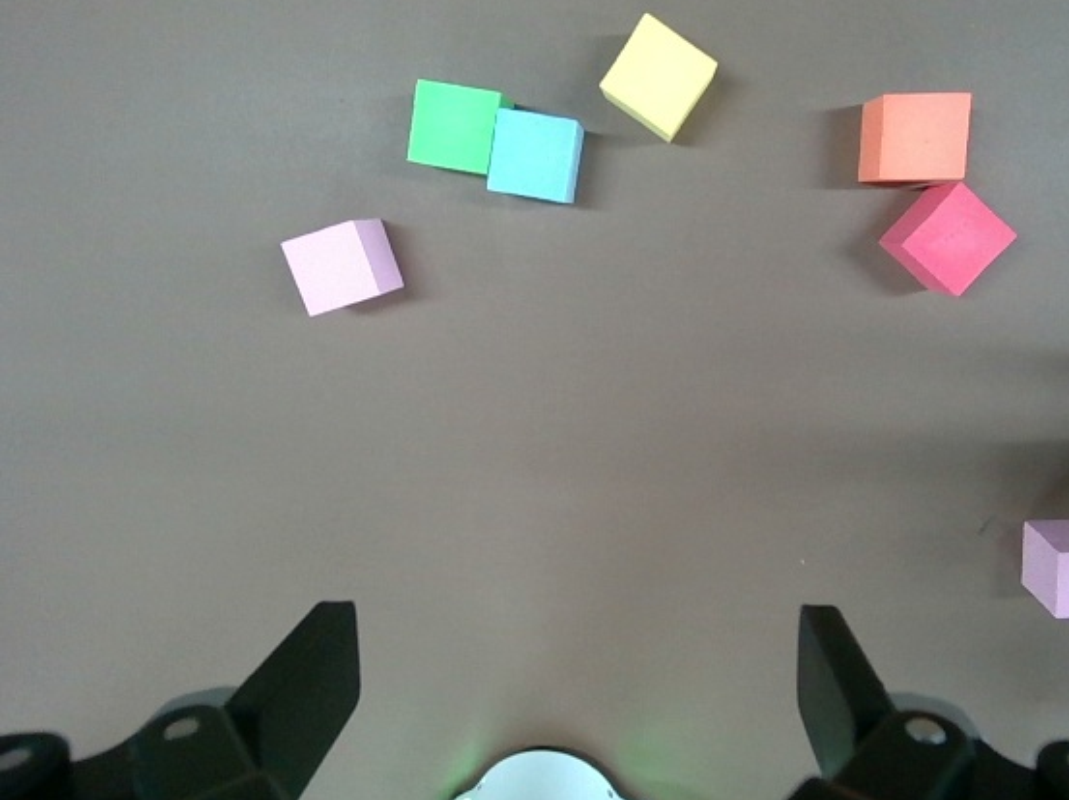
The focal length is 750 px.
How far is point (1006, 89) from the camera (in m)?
0.583
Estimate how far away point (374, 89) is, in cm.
60.1
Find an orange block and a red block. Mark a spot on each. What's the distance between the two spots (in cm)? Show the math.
Orange block: at (913, 140), depth ≈ 53.6 cm
Red block: at (948, 236), depth ≈ 54.9 cm
Gap in the image plane ≈ 7.4 cm
Depth gap = 54.9 - 53.6 = 1.3 cm
Distance = sqrt(gap in the image plane^2 + depth gap^2) = sqrt(7.4^2 + 1.3^2) = 7.5 cm
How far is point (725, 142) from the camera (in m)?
0.599
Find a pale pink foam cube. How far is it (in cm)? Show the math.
Pixel: (341, 261)
Opposite edges: (297, 280), (388, 249)
Size in the image = sqrt((388 - 297)^2 + (280 - 249)^2) = 96 px
Physical size ≈ 7.4 cm
Depth = focal length * physical size / size in the image = 750 * 7.4 / 96 = 57.8 cm
